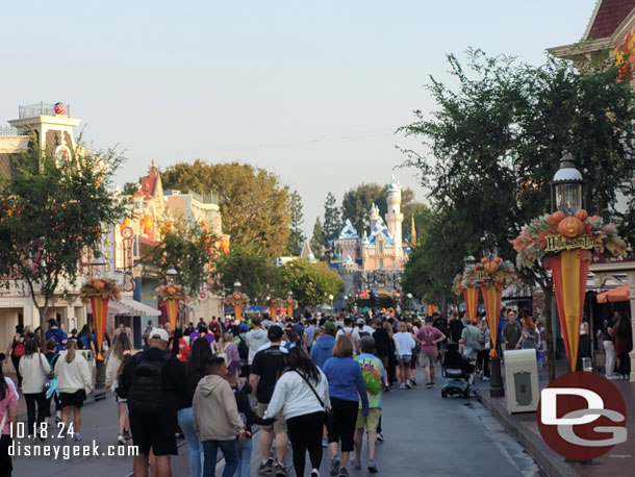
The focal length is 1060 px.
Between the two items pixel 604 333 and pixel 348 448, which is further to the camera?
pixel 604 333

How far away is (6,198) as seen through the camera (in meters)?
30.3

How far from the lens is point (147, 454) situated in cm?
1098

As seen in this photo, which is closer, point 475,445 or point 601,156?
point 475,445

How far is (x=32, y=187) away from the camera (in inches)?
1152

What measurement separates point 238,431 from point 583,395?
13.7ft

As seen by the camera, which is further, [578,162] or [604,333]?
[604,333]

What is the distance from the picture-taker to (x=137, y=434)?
10.8m

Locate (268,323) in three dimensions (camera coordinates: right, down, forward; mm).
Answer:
(-1152, 1976, 24641)

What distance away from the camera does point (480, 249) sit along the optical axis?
24141 mm

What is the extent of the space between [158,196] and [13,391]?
62146 mm

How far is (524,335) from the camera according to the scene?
24.9m

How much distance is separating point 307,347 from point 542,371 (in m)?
7.36

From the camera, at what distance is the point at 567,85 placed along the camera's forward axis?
2367cm

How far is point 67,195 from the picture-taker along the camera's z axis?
29422mm

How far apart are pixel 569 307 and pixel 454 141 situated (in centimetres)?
1101

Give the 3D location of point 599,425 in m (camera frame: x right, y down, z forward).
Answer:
(3.16, 2.10, 11.88)

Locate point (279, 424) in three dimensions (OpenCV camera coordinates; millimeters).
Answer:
(-457, 2234, 12719)

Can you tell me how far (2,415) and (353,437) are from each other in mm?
4167

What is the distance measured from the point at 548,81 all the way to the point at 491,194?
10.1 ft

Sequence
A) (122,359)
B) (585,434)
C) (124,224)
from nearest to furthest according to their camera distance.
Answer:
(585,434), (122,359), (124,224)

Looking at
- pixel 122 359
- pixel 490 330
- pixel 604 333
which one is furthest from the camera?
pixel 604 333

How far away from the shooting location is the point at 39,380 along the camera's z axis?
16.9m
